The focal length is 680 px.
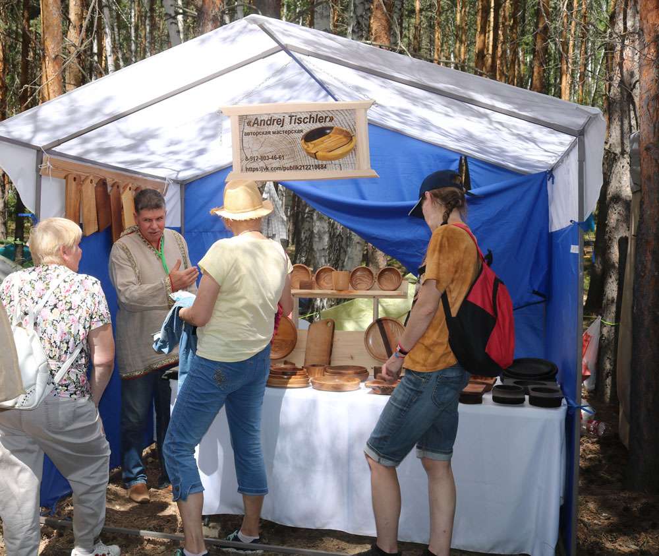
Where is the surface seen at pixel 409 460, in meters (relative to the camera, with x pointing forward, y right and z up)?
(3.08, 0.36, -0.83)

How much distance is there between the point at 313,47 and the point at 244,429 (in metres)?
1.66

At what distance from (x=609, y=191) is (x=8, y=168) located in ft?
16.4

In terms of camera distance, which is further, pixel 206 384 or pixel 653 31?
pixel 653 31

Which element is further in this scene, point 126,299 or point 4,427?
point 126,299

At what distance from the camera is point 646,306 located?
364 centimetres

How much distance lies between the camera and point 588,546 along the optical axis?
321 cm

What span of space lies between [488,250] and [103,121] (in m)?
2.47

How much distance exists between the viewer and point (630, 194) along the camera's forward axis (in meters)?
5.93

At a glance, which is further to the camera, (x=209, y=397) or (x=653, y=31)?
(x=653, y=31)

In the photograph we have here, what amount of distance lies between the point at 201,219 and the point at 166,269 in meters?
1.58

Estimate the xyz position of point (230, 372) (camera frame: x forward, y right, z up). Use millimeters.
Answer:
(2691, -394, -374)

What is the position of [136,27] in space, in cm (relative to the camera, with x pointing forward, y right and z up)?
(1783, -507, 658)

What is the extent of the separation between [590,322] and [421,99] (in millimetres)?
7425

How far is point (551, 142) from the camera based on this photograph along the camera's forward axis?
3510mm

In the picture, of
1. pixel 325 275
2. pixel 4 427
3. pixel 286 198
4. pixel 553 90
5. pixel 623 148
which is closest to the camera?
pixel 4 427

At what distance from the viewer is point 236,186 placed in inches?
112

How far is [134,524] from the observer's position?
3.47m

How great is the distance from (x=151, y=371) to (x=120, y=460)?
2.68 feet

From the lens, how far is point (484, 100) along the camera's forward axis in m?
2.94

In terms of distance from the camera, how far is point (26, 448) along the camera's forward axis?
2.62 metres

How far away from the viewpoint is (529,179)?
4.32 m

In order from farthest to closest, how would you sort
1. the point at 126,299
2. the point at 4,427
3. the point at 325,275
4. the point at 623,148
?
the point at 623,148, the point at 325,275, the point at 126,299, the point at 4,427
